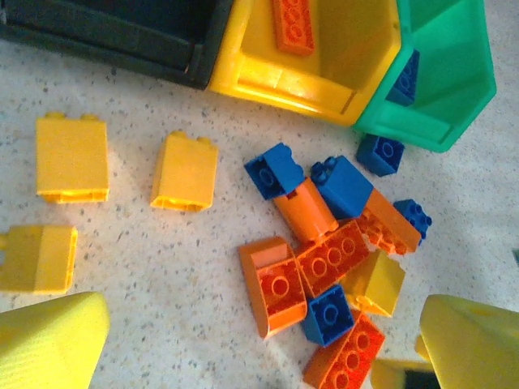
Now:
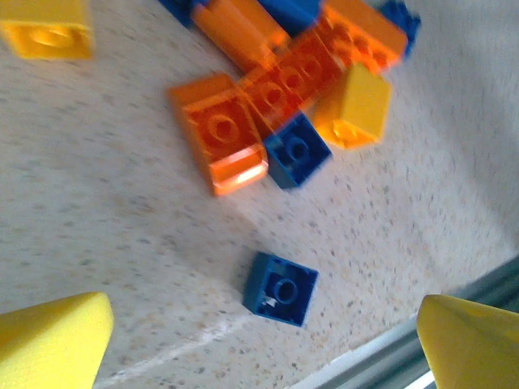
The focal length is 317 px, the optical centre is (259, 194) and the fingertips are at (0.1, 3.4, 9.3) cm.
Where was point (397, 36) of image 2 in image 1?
[413, 232]
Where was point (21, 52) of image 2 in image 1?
[154, 203]
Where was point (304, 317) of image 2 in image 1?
out of view
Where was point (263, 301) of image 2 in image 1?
out of view
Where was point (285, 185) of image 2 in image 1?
[312, 338]
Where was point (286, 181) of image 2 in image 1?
[314, 335]
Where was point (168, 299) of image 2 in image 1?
out of view
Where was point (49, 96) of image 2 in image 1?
[159, 235]
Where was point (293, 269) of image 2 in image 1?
out of view
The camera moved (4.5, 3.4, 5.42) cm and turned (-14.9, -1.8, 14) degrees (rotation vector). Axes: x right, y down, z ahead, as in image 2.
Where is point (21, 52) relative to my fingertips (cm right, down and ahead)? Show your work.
Match in image 1: (154, 203)
Lens distortion: small
With the camera's turn undone = (154, 203) rotated by (14.9, 1.8, -14) degrees = (158, 145)
Disparity in x = 158 − 21 = 137 px
Pixels from centre = 158 − 259 = -101 px
Depth = (focal length × move right − pixels from centre × move ahead) / disparity = (317 × 4.5 − (-101) × 5.42) / 137 = (1426.5 − (-547.42)) / 137 = 1973.92 / 137 = 14.4 cm
Right of the camera ≈ -10.9 cm
Down from the camera ≈ -6.6 cm
Offset = (right, down, depth) − fingertips = (-10.9, -6.6, 14.4) − (0.1, 3.4, 9.3) = (-11.0, -10.0, 5.1) cm
Would the fingertips close on that exact spot? no
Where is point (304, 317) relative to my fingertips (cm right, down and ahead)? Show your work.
Match in image 1: out of view, so can't triangulate
Depth by eye ≈ 17.3 cm
Right of the camera = (x − centre x) × depth / focal length = (304 − 259) × 17.3 / 317 = 2.5 cm
Down from the camera = (y − centre y) × depth / focal length = (317 − 194) × 17.3 / 317 = 6.7 cm
Offset = (right, down, depth) − fingertips = (2.5, 6.7, 17.3) − (0.1, 3.4, 9.3) = (2.4, 3.3, 8.0) cm
Would the fingertips close on that exact spot? no
